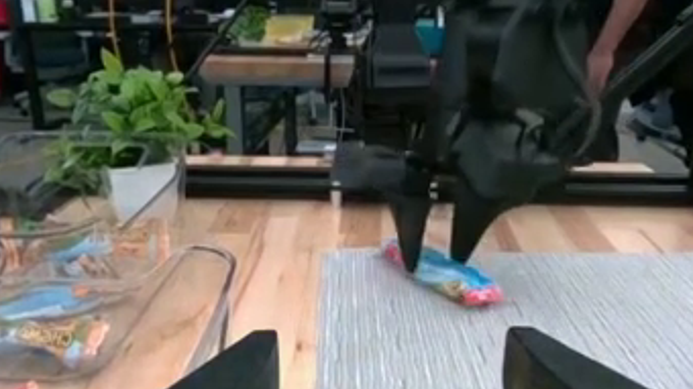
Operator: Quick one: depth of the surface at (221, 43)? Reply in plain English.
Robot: Estimated at 2.245 m.
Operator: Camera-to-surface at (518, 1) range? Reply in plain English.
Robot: It's about 0.432 m away.
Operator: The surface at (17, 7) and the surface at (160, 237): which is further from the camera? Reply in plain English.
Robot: Looks like the surface at (17, 7).
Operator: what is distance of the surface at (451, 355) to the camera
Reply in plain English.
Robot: I'd estimate 0.442 m.
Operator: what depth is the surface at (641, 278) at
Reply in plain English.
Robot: I'd estimate 0.562 m.
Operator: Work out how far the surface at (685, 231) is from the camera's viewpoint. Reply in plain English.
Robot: Roughly 0.674 m from the viewpoint.
